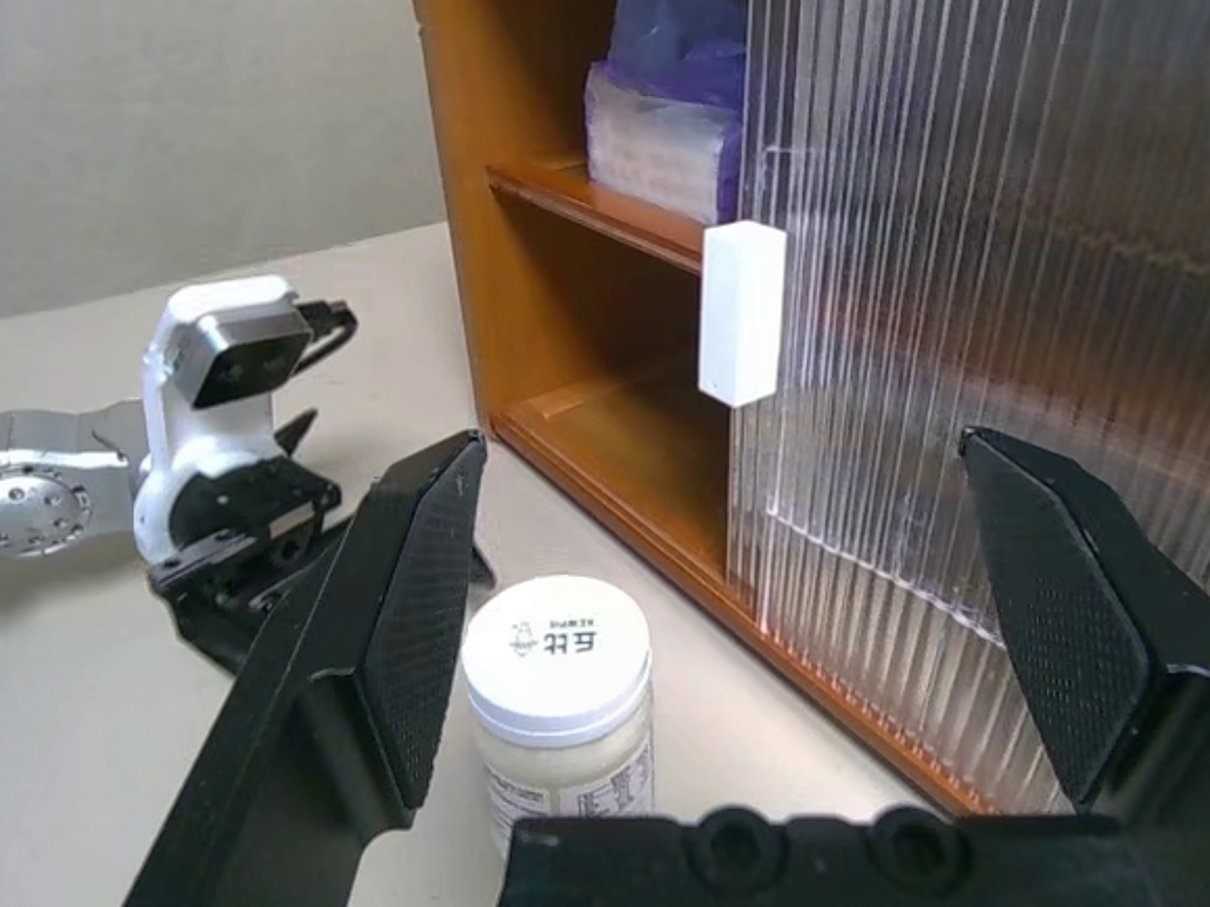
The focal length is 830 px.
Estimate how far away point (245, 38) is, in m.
0.844
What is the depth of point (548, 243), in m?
0.398
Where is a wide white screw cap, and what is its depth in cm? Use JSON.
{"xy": [559, 701], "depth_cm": 19.4}
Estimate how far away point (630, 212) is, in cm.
30.5
